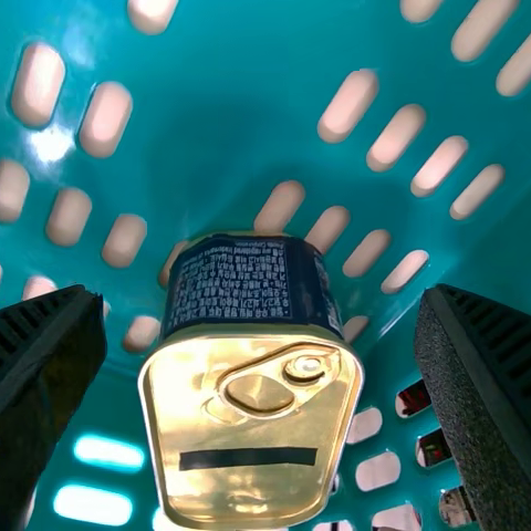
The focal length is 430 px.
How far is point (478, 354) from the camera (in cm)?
8.7
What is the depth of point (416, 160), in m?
0.13
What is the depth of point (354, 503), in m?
0.16
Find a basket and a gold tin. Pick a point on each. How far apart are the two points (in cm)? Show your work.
Basket: at (441, 141), depth ≈ 13.1 cm
Gold tin: at (248, 401), depth ≈ 11.6 cm
Difference across the image ≈ 9.4 cm
Depth difference = 13.1 − 11.6 = 1.5 cm
Straight-line distance = √(difference across the image² + depth difference²) = √(9.4² + 1.5²) = 9.5 cm
